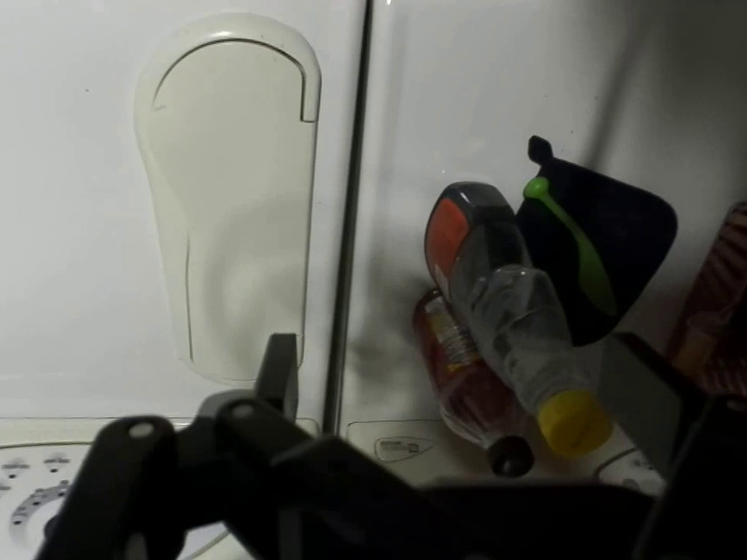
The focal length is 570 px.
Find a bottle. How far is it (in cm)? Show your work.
Location: (498, 290)
Edges: (475, 343), (557, 297)
Apparent size = sqrt((557 - 475)^2 + (343 - 297)^2) = 94 px
Real size ≈ 6.3 cm
Distance = focal length * real size / apparent size = 570 * 6.3 / 94 = 38.2 cm
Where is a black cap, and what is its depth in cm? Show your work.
Location: (508, 453)
Edges: (490, 467), (530, 447)
Apparent size = sqrt((530 - 490)^2 + (467 - 447)^2) = 45 px
Real size ≈ 3.1 cm
Distance = focal length * real size / apparent size = 570 * 3.1 / 45 = 39.3 cm
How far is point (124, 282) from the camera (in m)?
0.509
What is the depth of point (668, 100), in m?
0.461
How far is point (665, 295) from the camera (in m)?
0.558
